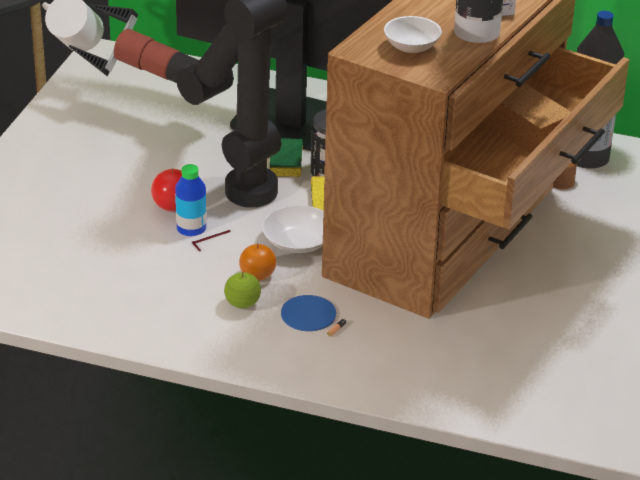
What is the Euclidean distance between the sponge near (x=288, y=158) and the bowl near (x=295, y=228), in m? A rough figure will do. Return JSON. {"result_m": 0.2}
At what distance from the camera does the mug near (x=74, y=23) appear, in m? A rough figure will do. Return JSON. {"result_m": 3.5}
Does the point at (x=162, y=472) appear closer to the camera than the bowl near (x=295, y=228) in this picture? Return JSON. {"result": false}
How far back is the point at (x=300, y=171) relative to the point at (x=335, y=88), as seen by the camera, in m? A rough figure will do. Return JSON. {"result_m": 0.5}
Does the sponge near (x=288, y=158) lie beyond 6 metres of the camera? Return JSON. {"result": false}
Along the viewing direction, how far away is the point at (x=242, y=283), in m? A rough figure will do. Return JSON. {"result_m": 3.1}
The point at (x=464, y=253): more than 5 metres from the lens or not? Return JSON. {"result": false}
